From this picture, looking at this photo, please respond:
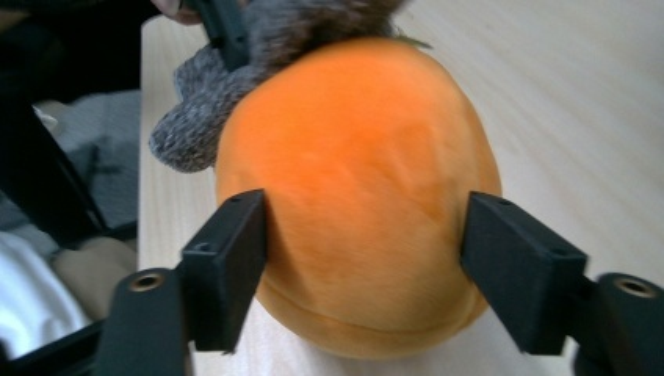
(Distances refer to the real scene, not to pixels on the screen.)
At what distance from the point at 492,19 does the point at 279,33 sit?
0.990ft

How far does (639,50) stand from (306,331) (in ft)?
1.19

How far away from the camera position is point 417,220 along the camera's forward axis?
0.10m

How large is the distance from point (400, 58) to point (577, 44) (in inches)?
11.51

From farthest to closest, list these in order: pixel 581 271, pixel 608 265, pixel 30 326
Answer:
pixel 30 326 → pixel 608 265 → pixel 581 271

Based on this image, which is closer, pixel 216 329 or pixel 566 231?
pixel 216 329

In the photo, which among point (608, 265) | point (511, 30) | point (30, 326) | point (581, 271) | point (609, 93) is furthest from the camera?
point (511, 30)

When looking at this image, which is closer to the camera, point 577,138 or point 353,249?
point 353,249

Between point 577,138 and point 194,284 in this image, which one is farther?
point 577,138

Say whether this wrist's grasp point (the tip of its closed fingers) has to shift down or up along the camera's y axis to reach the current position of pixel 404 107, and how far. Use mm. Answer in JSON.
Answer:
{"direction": "up", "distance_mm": 29}

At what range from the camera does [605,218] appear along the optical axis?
197mm

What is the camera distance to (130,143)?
1.30 meters

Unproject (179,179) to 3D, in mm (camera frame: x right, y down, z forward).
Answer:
(-113, -6, 252)

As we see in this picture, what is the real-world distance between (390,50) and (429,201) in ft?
0.19

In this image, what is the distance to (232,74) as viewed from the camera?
0.489 feet

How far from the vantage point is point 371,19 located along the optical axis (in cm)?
13.0

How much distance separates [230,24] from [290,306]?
0.12 m

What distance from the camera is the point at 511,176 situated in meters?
0.22

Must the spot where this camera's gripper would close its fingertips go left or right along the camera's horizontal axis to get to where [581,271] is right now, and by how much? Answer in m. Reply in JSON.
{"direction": "right", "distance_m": 0.038}

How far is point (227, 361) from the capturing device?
171 millimetres

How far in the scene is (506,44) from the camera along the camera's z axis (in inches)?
12.34

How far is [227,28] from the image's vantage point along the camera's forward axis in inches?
5.69

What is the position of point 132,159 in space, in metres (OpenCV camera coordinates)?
(-0.733, -0.106, 1.245)

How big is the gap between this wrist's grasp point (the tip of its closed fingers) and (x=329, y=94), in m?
0.04

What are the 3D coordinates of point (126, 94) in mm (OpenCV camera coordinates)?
(-907, -411, 1491)

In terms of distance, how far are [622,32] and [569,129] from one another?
15.0 centimetres

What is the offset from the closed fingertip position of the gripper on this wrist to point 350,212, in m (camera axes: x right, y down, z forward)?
(-0.003, 0.001, -0.011)
